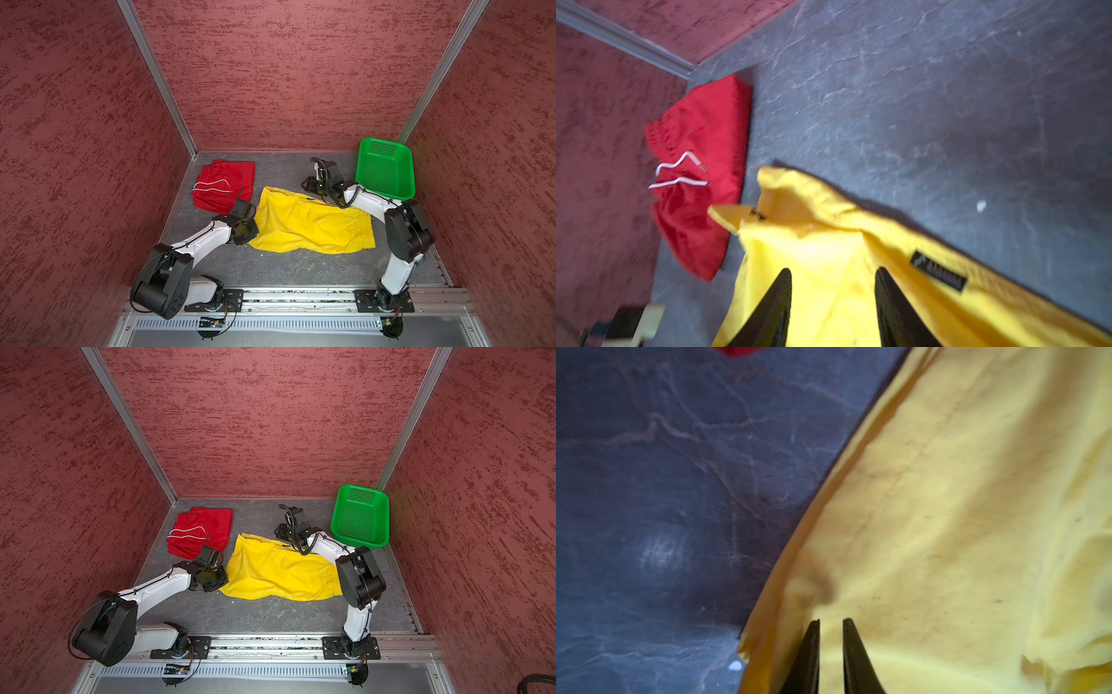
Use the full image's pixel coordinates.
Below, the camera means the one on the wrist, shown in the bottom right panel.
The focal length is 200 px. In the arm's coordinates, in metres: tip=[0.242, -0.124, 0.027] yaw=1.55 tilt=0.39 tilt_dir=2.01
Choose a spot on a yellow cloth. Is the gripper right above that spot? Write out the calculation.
Yellow cloth: pixel (947, 527)
Where the gripper would land: (823, 617)
Error right in the image ≈ 0.063 m
Error up in the image ≈ 0.043 m
Image right, in the arm's axes = (cos(yaw), sin(yaw)) = (cos(1.55), sin(1.55)) = (0.021, 1.000)
Image up, in the arm's axes = (-sin(yaw), cos(yaw)) = (-1.000, 0.021)
Move = error right × image right + error up × image up = 0.063 × (0.021, 1.000) + 0.043 × (-1.000, 0.021) = (-0.042, 0.064) m
Target = tip + move = (0.242, -0.124) + (-0.042, 0.064) = (0.200, -0.060) m
Length of the move = √((-0.042)² + 0.064²) = 0.077 m
Lined up (within 0.02 m)? 0.077 ≥ 0.02, so no
